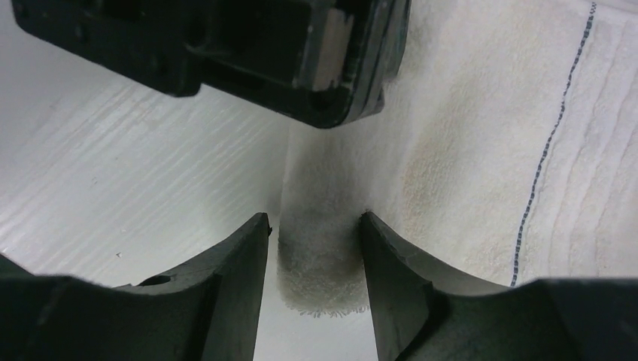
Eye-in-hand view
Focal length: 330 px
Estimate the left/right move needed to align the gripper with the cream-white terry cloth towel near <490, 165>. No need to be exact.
0.09 m to the right
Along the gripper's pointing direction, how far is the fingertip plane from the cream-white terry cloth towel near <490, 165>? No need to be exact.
0.03 m
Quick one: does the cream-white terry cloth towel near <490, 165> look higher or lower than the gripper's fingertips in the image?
higher
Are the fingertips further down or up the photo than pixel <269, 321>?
up
